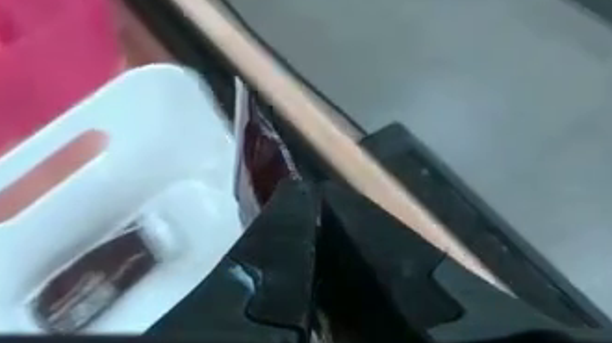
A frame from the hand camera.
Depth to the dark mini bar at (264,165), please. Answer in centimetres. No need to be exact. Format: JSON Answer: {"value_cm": 13}
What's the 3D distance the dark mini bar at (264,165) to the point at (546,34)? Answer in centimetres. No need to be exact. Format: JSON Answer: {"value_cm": 146}
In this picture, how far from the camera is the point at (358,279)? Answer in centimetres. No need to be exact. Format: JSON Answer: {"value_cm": 8}
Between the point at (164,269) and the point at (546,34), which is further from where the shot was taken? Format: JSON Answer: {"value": "point at (546,34)"}
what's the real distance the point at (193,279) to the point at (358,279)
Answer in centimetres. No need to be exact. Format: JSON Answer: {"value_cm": 20}
